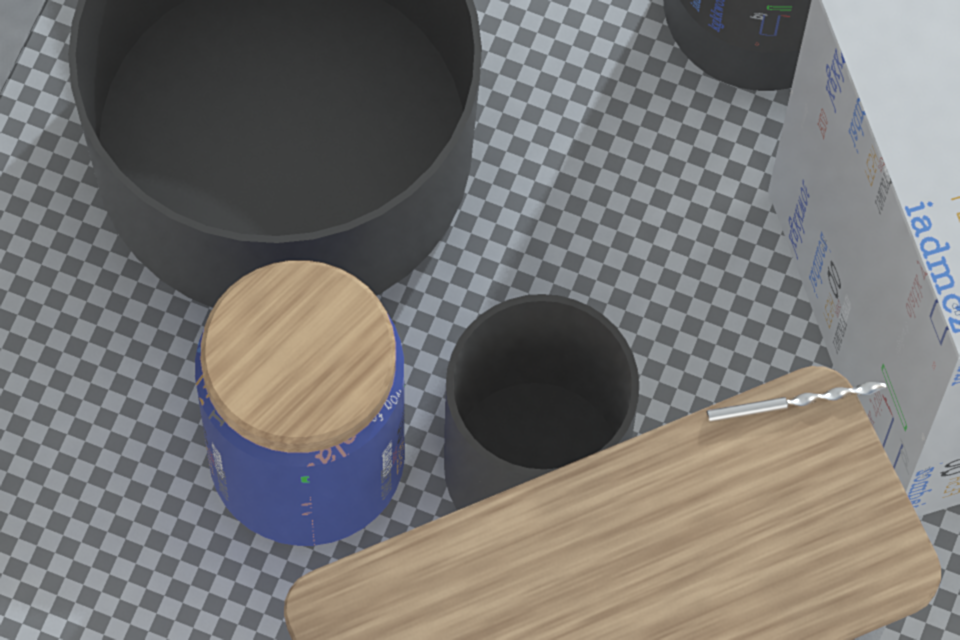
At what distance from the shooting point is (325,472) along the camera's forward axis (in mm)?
1478

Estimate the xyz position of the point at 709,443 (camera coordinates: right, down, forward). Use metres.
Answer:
(0.081, 0.044, 1.329)

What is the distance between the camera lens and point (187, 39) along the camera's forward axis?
1.65 metres

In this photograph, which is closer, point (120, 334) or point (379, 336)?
point (379, 336)

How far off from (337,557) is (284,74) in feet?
0.72

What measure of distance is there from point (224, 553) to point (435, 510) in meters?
0.09

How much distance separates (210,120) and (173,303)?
0.09 m

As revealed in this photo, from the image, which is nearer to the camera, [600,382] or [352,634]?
[352,634]

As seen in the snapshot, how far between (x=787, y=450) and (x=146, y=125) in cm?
41.7

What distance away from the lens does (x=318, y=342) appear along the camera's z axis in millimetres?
1463

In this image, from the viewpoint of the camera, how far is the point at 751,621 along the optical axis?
1.31 m

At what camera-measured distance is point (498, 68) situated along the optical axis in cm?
164.9

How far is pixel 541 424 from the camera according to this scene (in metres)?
1.59

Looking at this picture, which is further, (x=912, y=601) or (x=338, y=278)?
(x=338, y=278)

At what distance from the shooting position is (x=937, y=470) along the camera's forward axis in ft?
4.99

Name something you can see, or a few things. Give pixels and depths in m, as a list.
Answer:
- mug (534, 394): 1.592 m

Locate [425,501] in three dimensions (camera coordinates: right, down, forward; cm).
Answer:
(-2.3, 7.6, 157.9)

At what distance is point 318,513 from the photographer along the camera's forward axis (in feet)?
5.00
